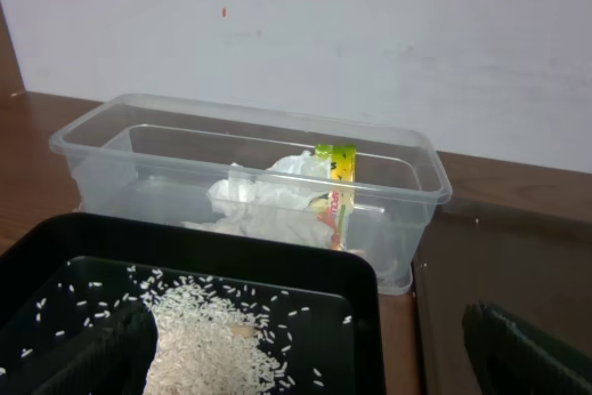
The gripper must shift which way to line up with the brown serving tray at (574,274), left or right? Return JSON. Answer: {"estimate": "right"}
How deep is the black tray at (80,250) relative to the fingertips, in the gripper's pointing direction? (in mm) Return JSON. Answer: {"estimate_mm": 193}
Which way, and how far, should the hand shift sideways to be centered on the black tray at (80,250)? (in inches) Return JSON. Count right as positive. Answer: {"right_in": -7.8}
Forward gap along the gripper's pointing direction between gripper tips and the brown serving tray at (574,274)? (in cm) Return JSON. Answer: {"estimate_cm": 23.2}
